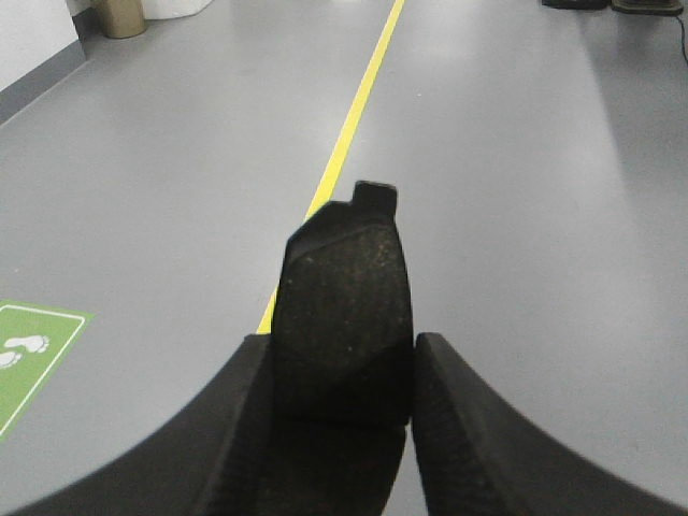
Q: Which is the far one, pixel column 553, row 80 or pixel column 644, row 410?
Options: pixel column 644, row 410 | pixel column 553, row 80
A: pixel column 553, row 80
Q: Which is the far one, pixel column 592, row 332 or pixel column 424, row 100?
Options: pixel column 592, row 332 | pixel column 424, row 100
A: pixel column 424, row 100
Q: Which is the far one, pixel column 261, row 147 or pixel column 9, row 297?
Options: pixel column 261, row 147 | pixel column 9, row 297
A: pixel column 261, row 147
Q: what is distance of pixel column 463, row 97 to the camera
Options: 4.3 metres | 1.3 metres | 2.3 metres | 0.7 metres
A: 2.3 metres
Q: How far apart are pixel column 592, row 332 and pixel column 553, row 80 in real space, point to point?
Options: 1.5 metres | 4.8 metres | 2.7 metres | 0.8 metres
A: 1.5 metres
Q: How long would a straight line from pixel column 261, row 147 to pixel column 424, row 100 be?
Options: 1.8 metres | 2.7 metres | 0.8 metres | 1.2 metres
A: 0.8 metres
